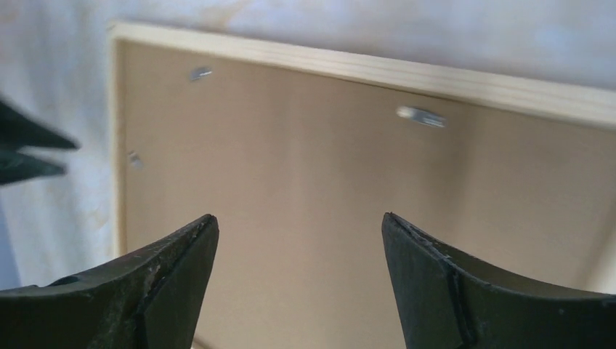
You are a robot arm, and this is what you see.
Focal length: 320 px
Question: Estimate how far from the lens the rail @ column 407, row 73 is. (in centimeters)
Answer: 20 centimeters.

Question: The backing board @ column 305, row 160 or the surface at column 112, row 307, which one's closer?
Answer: I'd say the surface at column 112, row 307.

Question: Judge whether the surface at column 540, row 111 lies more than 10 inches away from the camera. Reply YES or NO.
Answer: NO.

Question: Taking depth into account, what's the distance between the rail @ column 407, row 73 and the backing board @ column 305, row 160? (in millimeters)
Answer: About 98 millimeters apart.

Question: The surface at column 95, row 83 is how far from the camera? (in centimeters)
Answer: 37 centimeters.

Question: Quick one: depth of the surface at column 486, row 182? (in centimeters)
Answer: Looks like 19 centimeters.

